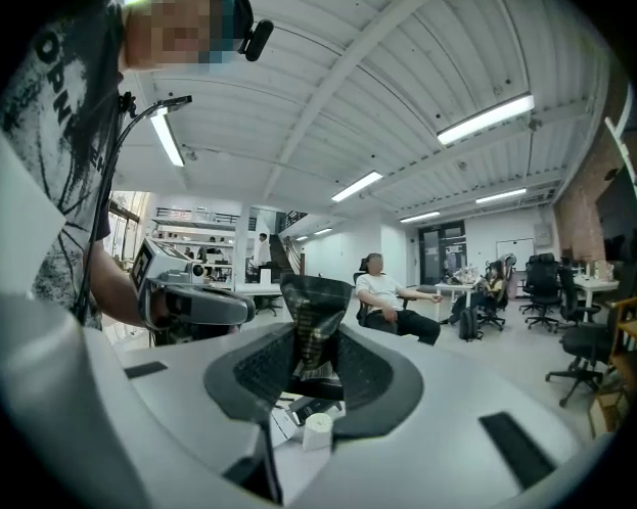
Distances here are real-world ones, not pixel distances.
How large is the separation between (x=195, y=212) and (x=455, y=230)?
7.347m

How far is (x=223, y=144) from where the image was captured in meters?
1.917

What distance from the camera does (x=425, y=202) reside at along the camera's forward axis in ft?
12.698

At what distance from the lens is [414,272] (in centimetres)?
508.0

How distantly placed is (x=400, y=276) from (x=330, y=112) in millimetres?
4795

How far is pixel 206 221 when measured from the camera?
261.1 cm

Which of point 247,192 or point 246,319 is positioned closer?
point 246,319

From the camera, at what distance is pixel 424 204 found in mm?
3934

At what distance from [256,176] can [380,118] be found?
259.9cm

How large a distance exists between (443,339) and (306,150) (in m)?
3.643

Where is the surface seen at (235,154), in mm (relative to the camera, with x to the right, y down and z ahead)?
(-1328, -1589, 2019)

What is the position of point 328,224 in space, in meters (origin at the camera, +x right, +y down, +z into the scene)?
(0.363, -1.074, 5.393)

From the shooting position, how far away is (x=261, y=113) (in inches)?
57.49

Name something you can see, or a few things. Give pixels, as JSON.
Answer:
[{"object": "tea bag", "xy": [316, 303]}]

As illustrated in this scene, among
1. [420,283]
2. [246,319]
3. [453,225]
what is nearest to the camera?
[246,319]

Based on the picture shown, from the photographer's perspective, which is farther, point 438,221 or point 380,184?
point 438,221

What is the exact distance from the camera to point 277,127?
5.611 feet

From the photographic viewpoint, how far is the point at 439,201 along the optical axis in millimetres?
3554
